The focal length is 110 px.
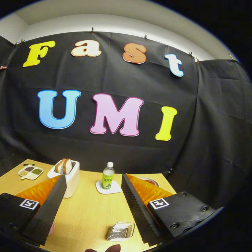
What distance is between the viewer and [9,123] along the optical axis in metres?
0.582

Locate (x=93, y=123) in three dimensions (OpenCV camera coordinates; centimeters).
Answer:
(-21.8, -1.6, 74.9)

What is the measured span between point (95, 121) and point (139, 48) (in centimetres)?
78.6

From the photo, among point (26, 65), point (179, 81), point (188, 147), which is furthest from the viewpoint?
point (188, 147)

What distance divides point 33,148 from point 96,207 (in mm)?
723

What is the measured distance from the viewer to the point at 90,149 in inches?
30.55

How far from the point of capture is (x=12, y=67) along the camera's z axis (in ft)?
1.537

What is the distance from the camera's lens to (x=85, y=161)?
0.786 meters

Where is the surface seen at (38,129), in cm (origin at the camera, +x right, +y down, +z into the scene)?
(-62.3, 2.2, 66.0)

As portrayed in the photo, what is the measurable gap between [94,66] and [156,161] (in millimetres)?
983

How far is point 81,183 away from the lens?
59.3cm

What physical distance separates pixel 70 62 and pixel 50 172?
0.818 m

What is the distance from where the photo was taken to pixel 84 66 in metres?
0.665

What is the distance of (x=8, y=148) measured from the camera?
62.0cm

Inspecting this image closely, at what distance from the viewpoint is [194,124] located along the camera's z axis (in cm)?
95.4

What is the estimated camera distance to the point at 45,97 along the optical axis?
629 millimetres

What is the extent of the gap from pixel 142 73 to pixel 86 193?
38.65 inches

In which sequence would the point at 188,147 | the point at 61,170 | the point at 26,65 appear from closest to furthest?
the point at 61,170
the point at 26,65
the point at 188,147

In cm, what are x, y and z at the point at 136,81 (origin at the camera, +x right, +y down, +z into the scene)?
(9.3, -36.3, 77.6)

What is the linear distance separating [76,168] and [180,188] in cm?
106.8

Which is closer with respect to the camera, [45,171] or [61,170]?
[61,170]

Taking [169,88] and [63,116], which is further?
[169,88]

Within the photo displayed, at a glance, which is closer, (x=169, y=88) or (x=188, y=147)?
(x=169, y=88)
